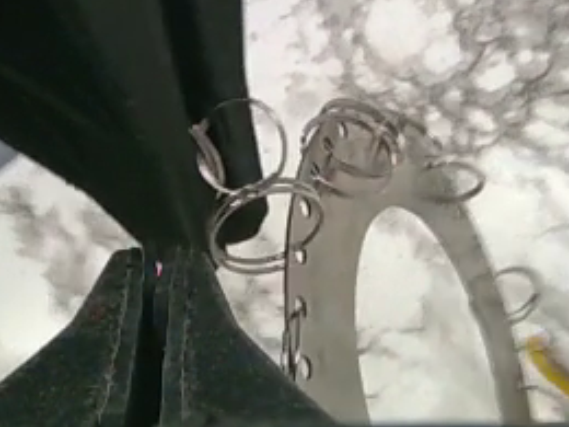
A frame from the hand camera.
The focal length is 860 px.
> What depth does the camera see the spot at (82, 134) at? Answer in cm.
15.9
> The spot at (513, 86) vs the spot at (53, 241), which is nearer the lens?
spot at (513, 86)
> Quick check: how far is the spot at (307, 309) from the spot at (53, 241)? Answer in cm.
43.7
